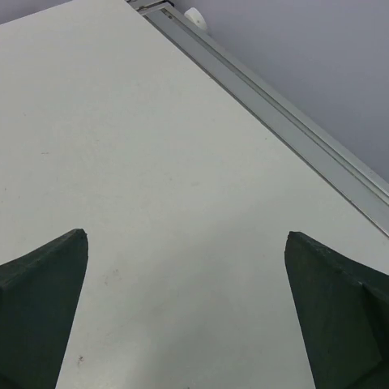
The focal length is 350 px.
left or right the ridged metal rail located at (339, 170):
right
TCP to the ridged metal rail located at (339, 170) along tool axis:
126mm
